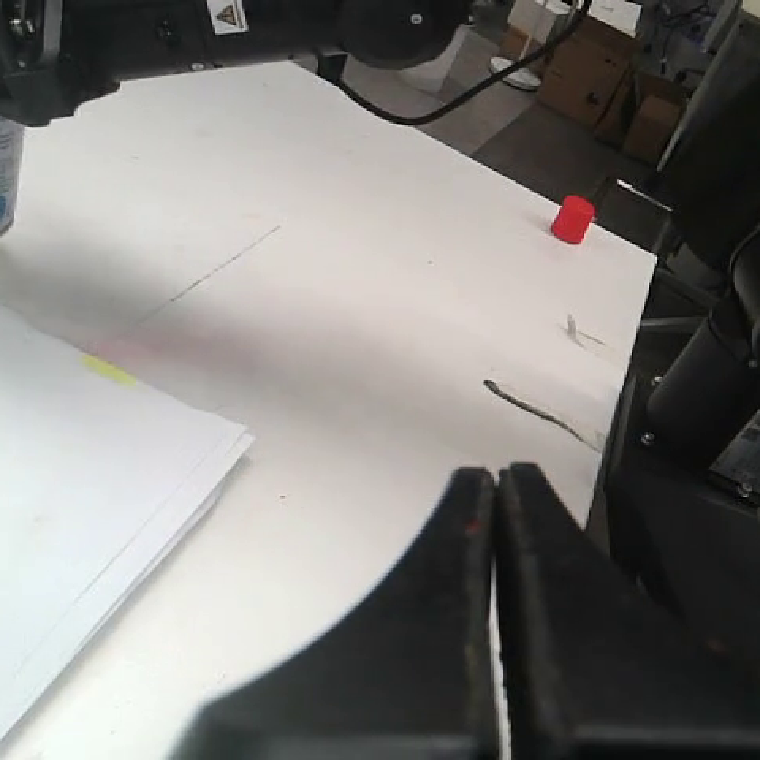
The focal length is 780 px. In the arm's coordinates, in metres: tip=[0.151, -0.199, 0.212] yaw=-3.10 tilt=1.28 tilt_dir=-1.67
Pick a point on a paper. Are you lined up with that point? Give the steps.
Paper: pixel (102, 467)
Spot straight below the gripper: below the image
Offset right in the image: about -0.095 m
Offset up in the image: about 0.184 m
Image right, in the arm's axes = (cos(yaw), sin(yaw)) = (cos(-3.10), sin(-3.10)) = (-0.999, -0.042)
Image up, in the arm's axes = (-sin(yaw), cos(yaw)) = (0.042, -0.999)
Move = offset right * image right + offset up * image up = -0.095 * (-0.999, -0.042) + 0.184 * (0.042, -0.999) = (0.103, -0.180) m
New position = tip + move = (0.151, -0.199) + (0.103, -0.180) = (0.254, -0.379) m
Distance to move = sqrt(0.103^2 + (-0.180)^2) = 0.207 m
Lined up (within 0.02 m)? 0.207 >= 0.02, so no
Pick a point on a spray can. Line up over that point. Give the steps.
Spray can: pixel (7, 146)
Spot straight below the gripper: below the image
Offset right in the image: about -0.196 m
Offset up in the image: about 0.305 m
Image right, in the arm's axes = (cos(yaw), sin(yaw)) = (cos(-3.10), sin(-3.10)) = (-0.999, -0.042)
Image up, in the arm's axes = (-sin(yaw), cos(yaw)) = (0.042, -0.999)
Move = offset right * image right + offset up * image up = -0.196 * (-0.999, -0.042) + 0.305 * (0.042, -0.999) = (0.209, -0.296) m
New position = tip + move = (0.151, -0.199) + (0.209, -0.296) = (0.360, -0.495) m
Distance to move = sqrt(0.209^2 + (-0.296)^2) = 0.362 m
Lined up to begin with (within 0.02 m)? 0.362 >= 0.02, so no
